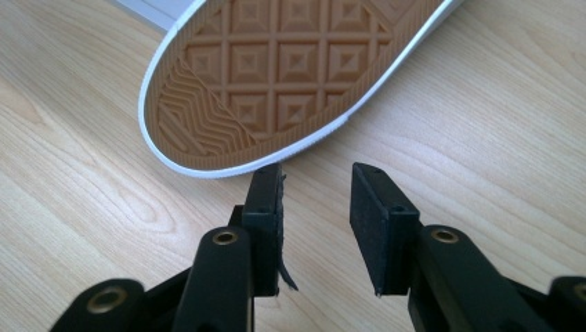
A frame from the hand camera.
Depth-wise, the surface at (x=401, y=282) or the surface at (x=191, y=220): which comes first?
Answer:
The surface at (x=401, y=282), it seems.
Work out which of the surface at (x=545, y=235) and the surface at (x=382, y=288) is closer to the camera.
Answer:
Pretty sure it's the surface at (x=382, y=288).
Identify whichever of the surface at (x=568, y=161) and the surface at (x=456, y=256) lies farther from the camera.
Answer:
The surface at (x=568, y=161) sits farther back.
